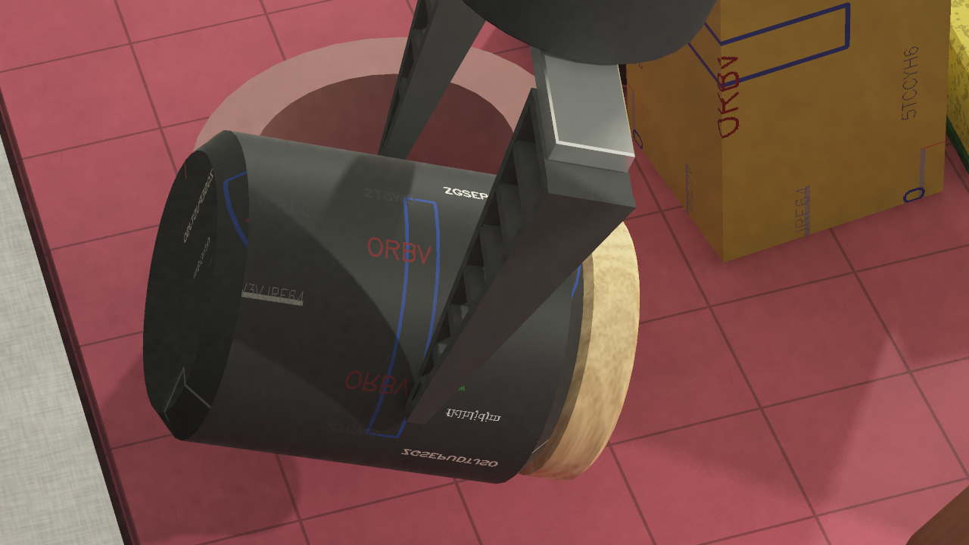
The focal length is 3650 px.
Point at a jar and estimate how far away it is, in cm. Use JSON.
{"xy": [351, 312], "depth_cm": 87.3}
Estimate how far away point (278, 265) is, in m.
0.867
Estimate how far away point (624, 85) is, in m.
1.122
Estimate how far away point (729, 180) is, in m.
1.045
